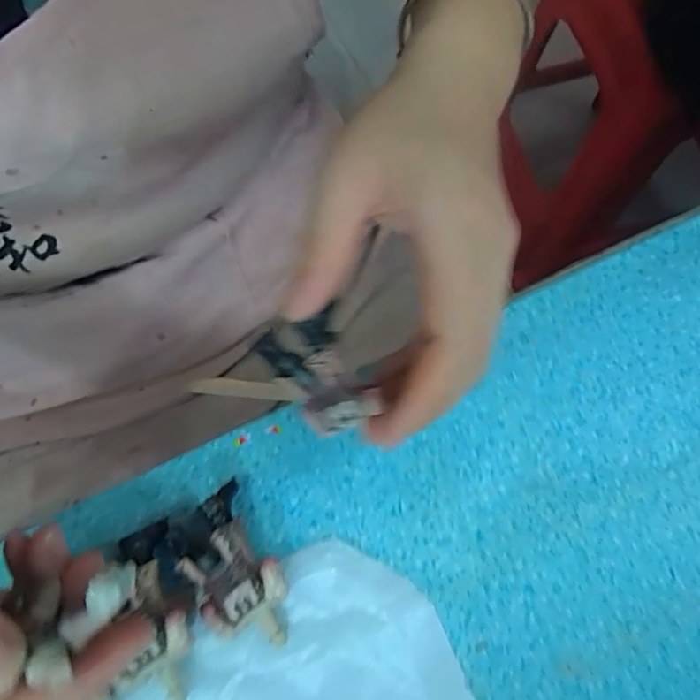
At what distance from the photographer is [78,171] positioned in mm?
208

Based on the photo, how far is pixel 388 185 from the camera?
175 mm

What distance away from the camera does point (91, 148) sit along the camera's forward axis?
199 mm

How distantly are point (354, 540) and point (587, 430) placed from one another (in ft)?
0.36

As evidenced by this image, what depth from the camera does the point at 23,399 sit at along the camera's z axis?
13.38 inches

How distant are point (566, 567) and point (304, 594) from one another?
105 mm

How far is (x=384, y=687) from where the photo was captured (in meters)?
0.20

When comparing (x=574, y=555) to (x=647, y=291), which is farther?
(x=647, y=291)

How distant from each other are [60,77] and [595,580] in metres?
0.27

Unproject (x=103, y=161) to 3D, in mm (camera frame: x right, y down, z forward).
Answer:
(-100, -76, 211)

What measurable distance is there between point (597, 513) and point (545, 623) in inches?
1.90

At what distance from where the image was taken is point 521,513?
0.22m

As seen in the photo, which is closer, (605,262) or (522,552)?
(522,552)

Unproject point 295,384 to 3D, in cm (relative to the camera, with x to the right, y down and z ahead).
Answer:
(-2.0, 1.3, 19.2)

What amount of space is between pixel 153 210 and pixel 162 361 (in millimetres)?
101

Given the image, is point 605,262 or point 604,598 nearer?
point 604,598

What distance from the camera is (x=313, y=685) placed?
0.649 ft

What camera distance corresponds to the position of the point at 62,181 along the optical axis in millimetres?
209

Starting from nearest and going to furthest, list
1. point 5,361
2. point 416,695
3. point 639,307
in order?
point 416,695 < point 639,307 < point 5,361

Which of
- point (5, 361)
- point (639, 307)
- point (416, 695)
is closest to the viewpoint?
point (416, 695)

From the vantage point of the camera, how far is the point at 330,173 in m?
0.18

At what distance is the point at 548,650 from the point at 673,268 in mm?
179

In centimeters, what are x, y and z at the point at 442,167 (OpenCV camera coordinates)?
(3.1, -6.1, 17.4)
